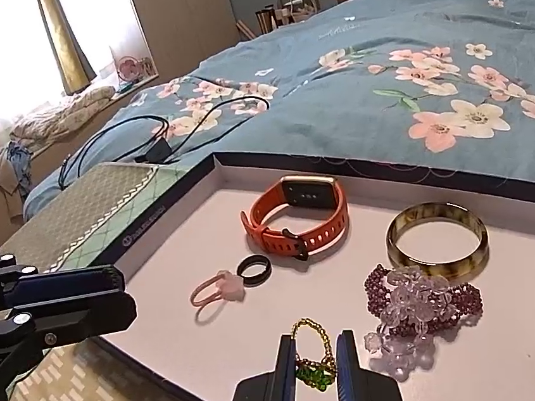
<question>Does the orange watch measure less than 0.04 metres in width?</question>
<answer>no</answer>
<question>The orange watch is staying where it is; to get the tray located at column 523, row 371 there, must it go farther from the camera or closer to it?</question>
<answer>farther</answer>
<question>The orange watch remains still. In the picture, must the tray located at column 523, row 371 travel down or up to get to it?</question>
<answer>up</answer>
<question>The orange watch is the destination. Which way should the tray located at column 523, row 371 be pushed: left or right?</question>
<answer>left</answer>
